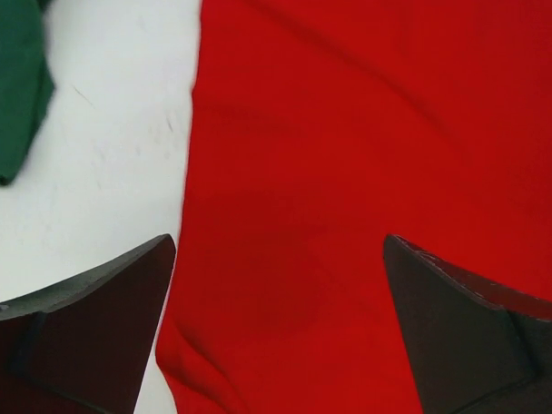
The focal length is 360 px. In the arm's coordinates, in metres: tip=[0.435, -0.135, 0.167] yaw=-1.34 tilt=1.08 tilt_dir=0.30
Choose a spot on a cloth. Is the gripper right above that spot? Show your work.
Cloth: pixel (351, 160)
Where the gripper would land: (303, 257)
Gap right in the picture: about 0.043 m
Gap up in the picture: about 0.080 m
Picture right, in the arm's axes = (cos(yaw), sin(yaw)) = (cos(-1.34), sin(-1.34)) = (0.229, -0.973)
Picture up, in the arm's axes = (-sin(yaw), cos(yaw)) = (0.973, 0.229)
Move = gap right * picture right + gap up * picture up = 0.043 * (0.229, -0.973) + 0.080 * (0.973, 0.229) = (0.088, -0.024) m
New position = tip + move = (0.435, -0.135) + (0.088, -0.024) = (0.523, -0.159) m
Distance to move = sqrt(0.088^2 + (-0.024)^2) = 0.091 m
Lined up (within 0.02 m)? 0.091 >= 0.02, so no
